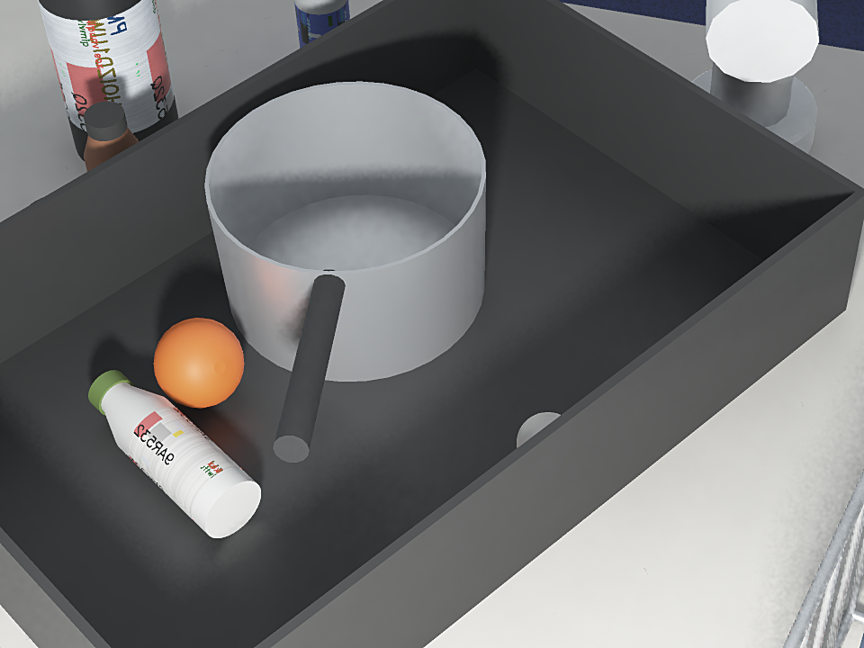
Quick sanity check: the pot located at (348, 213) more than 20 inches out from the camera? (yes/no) yes
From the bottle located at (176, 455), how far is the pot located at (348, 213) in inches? about 11.5 inches
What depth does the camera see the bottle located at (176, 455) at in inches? about 46.3 inches
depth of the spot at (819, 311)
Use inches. about 50.0 inches
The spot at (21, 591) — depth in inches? about 42.4 inches
